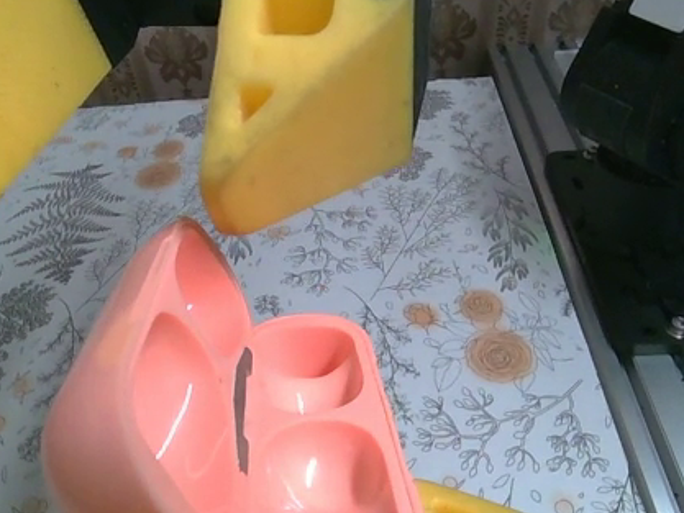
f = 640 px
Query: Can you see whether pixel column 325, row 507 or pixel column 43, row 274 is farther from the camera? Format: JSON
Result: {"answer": "pixel column 43, row 274"}
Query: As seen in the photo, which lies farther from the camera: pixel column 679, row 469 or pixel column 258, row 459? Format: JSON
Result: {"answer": "pixel column 679, row 469"}
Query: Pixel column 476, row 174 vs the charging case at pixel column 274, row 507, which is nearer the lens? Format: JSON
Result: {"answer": "charging case at pixel column 274, row 507"}
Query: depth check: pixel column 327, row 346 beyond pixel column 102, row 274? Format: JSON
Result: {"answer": false}
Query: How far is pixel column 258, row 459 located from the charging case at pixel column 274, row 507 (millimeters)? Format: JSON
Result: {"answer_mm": 6}
